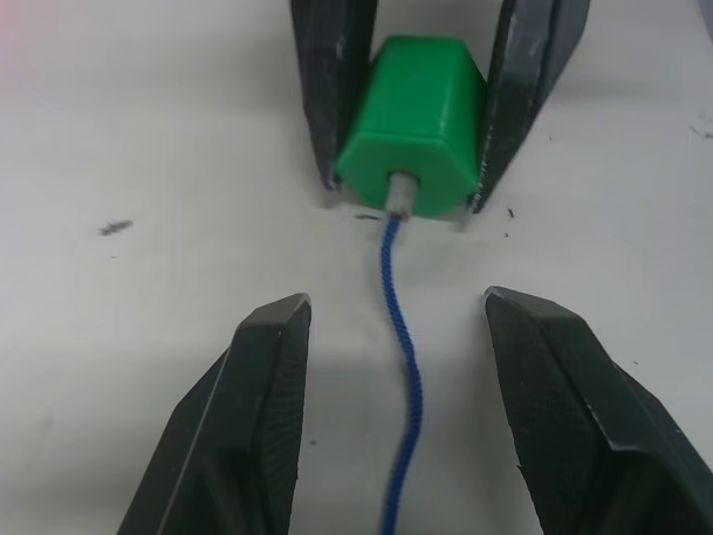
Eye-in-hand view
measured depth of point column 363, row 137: 9.0cm
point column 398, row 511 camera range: 8.6cm
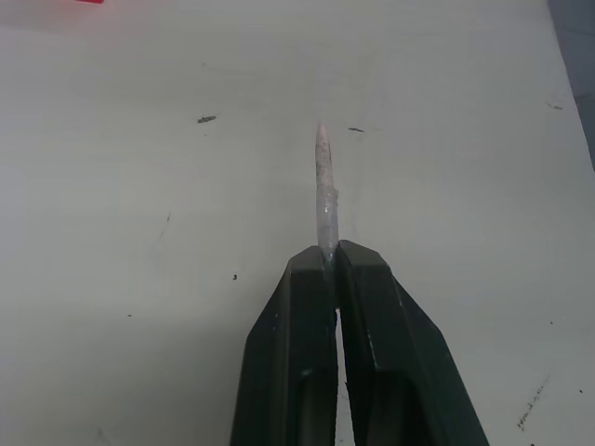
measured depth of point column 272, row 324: 6.8cm
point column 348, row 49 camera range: 17.2cm
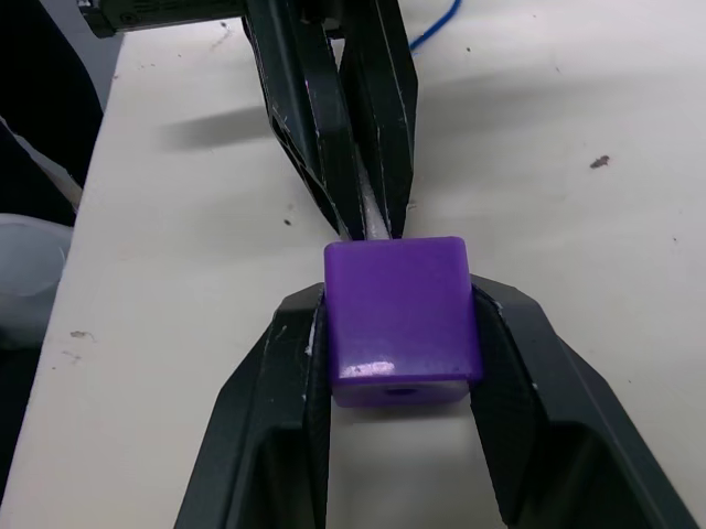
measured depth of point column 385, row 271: 8.5cm
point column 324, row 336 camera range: 7.9cm
